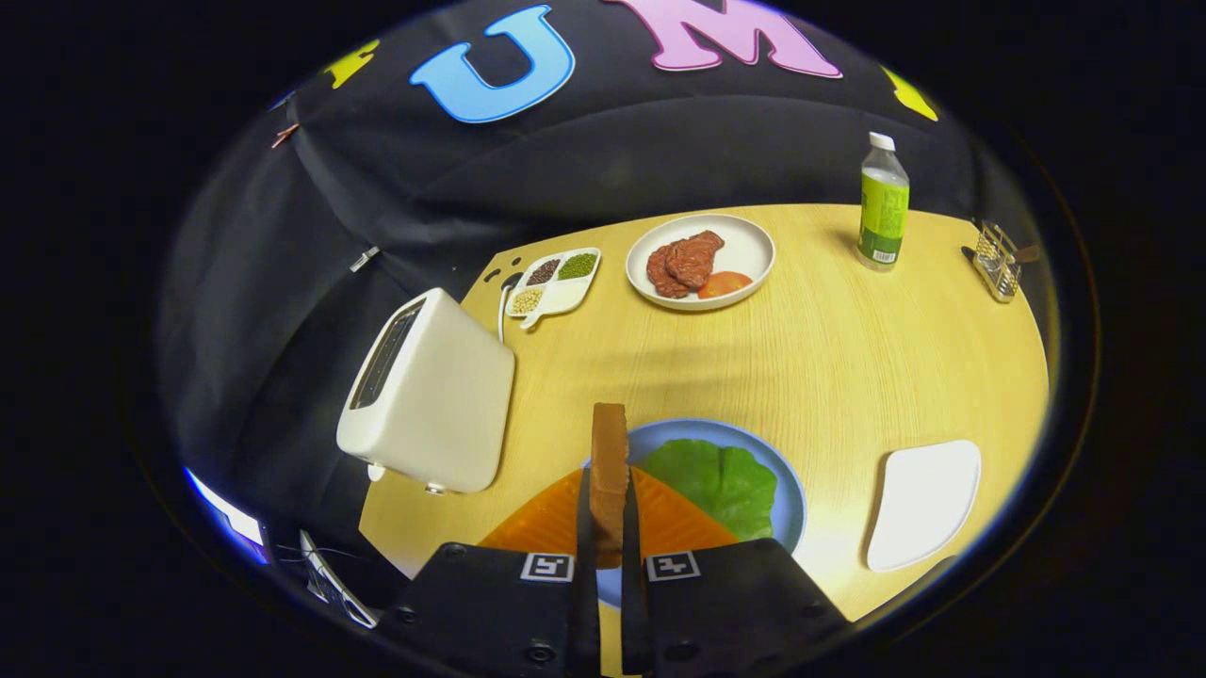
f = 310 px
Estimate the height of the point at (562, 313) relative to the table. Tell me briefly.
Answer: It's 0.0 cm up.
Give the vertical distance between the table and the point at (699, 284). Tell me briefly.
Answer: It's 2.1 cm up.
